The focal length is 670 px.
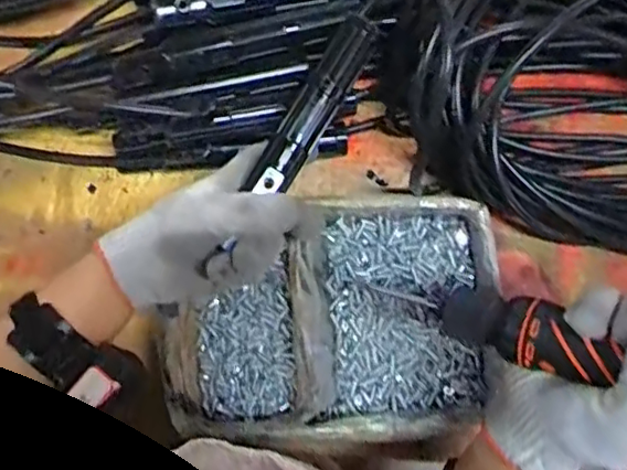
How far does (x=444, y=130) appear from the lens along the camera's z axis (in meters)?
0.539

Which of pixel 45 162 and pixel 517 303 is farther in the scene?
pixel 45 162

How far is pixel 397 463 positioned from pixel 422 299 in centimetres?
14.0

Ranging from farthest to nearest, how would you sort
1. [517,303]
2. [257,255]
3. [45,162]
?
1. [45,162]
2. [257,255]
3. [517,303]

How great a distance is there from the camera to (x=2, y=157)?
578 millimetres

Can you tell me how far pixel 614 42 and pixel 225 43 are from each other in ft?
1.092

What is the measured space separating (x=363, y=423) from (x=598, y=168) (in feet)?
1.030

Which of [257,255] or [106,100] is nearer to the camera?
[257,255]

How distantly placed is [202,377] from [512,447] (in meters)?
0.250

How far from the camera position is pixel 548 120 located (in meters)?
0.610

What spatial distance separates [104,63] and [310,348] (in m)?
0.273

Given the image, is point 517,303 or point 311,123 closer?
point 517,303

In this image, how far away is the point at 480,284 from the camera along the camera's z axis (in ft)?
1.789

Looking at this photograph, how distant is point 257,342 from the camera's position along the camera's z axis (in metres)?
0.542

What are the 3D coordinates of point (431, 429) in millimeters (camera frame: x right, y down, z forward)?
(90, 149, 513)

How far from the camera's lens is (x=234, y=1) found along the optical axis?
0.514 meters

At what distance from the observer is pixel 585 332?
35.9 centimetres

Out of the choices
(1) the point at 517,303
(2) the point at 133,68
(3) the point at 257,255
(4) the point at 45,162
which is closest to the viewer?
(1) the point at 517,303

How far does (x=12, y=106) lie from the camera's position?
521 millimetres

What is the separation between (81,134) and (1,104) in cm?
7.6

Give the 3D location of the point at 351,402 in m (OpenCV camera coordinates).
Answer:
(0.030, 0.134, 0.536)

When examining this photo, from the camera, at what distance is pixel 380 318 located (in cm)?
54.4

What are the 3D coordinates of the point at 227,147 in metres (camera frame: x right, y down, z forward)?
(-0.070, -0.072, 0.550)
